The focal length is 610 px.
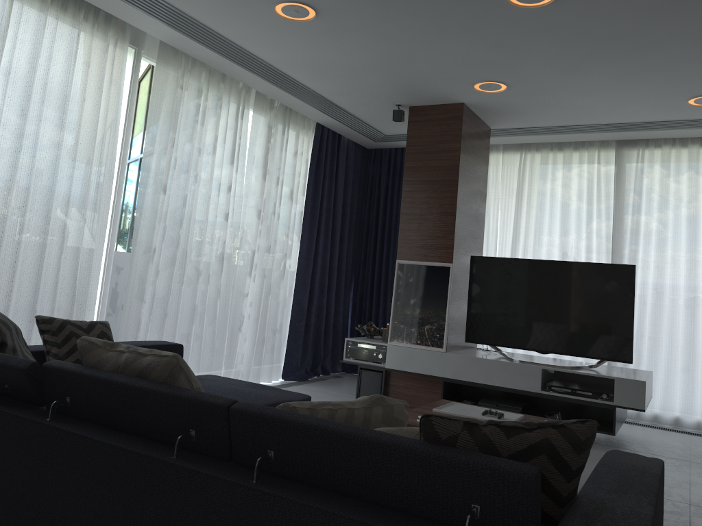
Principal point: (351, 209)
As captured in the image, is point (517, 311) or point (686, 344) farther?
point (686, 344)

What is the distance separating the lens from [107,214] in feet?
13.3

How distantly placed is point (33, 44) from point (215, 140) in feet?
5.09

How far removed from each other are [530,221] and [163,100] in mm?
3746

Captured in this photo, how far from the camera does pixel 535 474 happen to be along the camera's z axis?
125 centimetres

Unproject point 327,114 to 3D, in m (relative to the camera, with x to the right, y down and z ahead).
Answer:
(-0.23, -0.90, 5.76)

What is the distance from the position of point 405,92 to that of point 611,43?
1.70 meters

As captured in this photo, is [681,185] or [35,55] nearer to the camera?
[35,55]

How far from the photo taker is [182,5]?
12.1 feet

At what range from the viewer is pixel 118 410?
6.11ft

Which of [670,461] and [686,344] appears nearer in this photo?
[670,461]

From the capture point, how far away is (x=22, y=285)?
11.7 feet

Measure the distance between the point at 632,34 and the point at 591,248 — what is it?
108 inches

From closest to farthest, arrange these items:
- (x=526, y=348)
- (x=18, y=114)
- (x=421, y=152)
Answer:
(x=18, y=114) → (x=526, y=348) → (x=421, y=152)

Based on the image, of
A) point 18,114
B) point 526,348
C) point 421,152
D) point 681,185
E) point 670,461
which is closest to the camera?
point 18,114

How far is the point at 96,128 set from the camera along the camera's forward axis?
3.91 metres

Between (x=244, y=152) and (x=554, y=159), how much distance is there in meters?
3.09

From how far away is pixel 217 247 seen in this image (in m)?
4.93

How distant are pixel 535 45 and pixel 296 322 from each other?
135 inches

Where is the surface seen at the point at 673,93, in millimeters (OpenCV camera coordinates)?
(2347, -841, 4406)

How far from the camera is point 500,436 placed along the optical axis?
1.39 metres

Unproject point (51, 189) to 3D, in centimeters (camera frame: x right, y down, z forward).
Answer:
(-181, -12, 365)

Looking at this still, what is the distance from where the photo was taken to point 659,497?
1.57 metres
